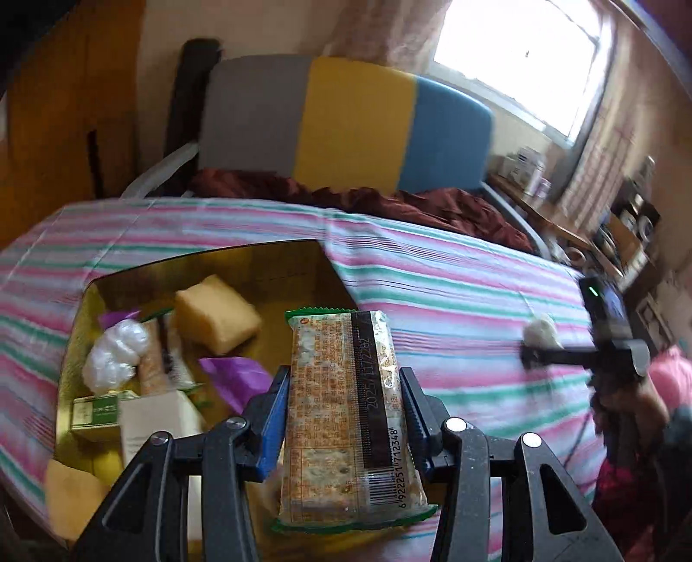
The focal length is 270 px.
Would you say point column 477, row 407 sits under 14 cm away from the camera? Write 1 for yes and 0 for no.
0
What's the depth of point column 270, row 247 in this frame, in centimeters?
27.0 cm, roughly.
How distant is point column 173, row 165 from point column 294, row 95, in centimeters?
Roughly 46.2 cm in a straight line.
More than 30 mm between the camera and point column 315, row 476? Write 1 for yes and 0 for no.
1
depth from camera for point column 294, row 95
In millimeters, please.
691 mm from the camera.
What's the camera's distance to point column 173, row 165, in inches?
Maybe 24.0 in.
